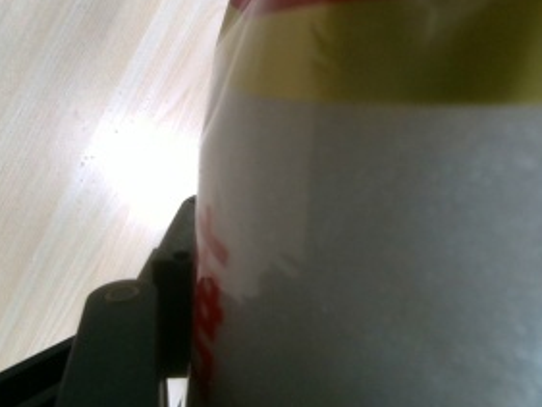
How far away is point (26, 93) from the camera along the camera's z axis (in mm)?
178

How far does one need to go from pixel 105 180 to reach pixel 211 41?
133mm

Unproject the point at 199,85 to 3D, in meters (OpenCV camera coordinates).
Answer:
(-0.054, -0.089, 0.315)

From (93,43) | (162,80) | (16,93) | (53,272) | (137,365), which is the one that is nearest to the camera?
(137,365)

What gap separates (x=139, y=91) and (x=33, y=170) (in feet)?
0.268

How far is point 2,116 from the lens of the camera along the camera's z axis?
6.76 inches

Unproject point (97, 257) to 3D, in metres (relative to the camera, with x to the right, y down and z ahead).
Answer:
(-0.113, 0.035, 0.271)

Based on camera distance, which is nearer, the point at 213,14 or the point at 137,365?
the point at 137,365

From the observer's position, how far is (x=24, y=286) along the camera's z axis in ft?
0.720

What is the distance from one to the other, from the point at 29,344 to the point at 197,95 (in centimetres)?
20.0

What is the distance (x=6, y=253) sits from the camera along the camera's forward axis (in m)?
0.200

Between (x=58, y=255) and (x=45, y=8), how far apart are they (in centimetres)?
13.1

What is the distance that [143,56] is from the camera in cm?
24.3

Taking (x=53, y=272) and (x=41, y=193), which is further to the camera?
(x=53, y=272)

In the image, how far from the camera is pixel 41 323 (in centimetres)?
24.5

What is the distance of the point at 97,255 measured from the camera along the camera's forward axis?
0.271 metres

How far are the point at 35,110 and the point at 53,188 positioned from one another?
0.044m

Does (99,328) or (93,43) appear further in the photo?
(93,43)

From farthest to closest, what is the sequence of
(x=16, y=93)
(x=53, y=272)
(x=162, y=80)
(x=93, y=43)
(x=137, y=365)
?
(x=162, y=80) > (x=53, y=272) > (x=93, y=43) > (x=16, y=93) > (x=137, y=365)

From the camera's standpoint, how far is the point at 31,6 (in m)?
0.166

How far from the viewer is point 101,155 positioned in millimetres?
239

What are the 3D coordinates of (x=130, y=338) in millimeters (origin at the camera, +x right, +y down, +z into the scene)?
(-22, 21, 65)

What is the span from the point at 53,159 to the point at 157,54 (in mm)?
92
